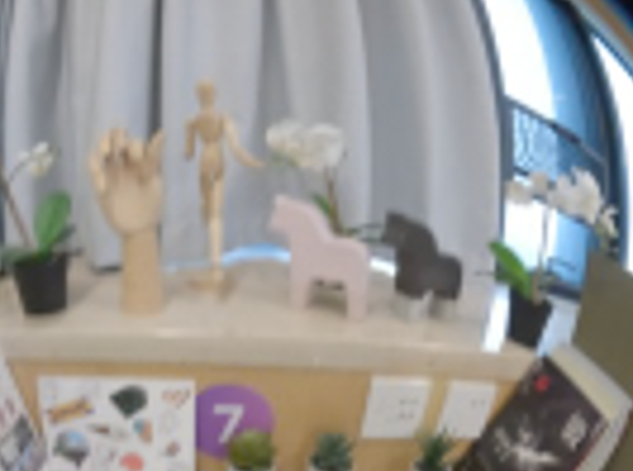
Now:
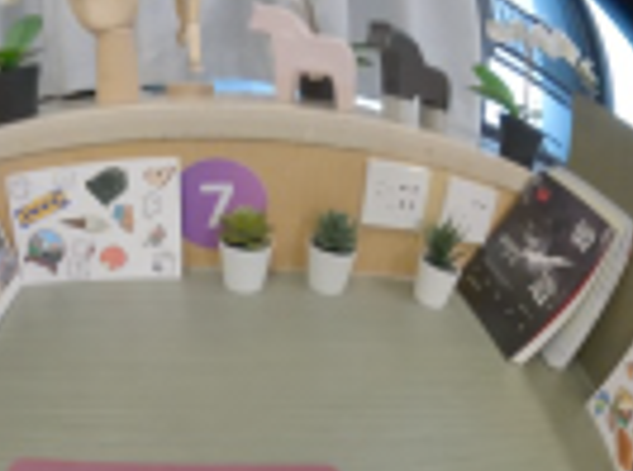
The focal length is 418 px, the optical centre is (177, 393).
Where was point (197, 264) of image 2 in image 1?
[207, 470]
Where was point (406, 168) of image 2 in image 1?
[408, 382]
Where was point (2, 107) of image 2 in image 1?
[34, 299]
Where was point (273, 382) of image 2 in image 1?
out of view
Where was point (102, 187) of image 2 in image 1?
[124, 401]
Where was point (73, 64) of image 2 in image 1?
[102, 238]
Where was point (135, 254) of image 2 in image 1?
[152, 462]
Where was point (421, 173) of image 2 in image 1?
[422, 385]
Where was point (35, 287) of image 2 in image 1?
out of view
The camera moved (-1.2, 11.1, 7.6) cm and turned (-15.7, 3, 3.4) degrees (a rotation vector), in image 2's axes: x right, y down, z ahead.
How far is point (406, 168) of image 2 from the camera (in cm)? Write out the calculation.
Same point in image 1: (408, 382)
Lens distortion: too large to triangulate
Depth ≈ 39.1 cm
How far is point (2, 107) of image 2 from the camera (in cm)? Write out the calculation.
Same point in image 1: (34, 299)
Lens distortion: too large to triangulate
Depth ≈ 40.6 cm
